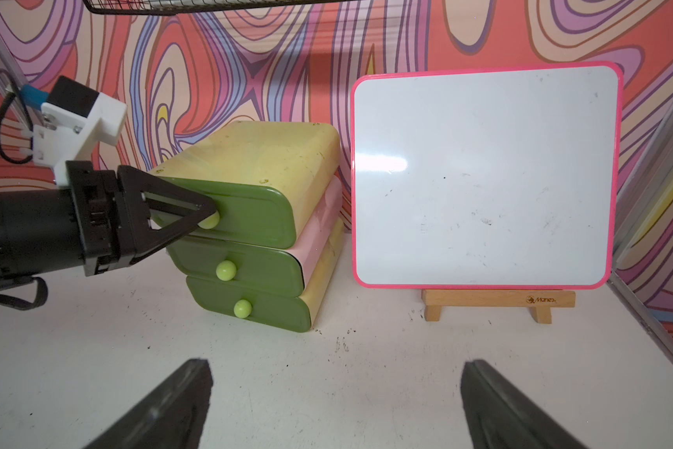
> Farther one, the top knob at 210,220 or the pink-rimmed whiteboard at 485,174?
pink-rimmed whiteboard
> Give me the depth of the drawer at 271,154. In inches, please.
12.7
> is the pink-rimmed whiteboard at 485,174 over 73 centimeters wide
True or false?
false
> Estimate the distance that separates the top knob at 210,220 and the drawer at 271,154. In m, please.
0.101
